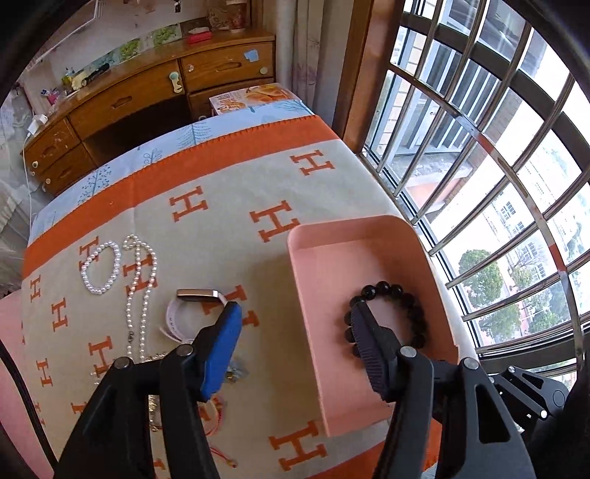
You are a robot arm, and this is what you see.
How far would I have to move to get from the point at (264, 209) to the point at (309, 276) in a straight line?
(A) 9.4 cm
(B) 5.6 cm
A
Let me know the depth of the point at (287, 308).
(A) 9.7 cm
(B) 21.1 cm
B
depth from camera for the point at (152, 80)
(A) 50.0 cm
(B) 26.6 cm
A
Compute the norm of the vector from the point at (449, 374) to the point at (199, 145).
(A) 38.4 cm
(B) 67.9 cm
A
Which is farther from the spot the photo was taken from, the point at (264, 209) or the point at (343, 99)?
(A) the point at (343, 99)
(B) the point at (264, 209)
A
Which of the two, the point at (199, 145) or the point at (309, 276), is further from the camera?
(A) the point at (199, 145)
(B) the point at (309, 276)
A
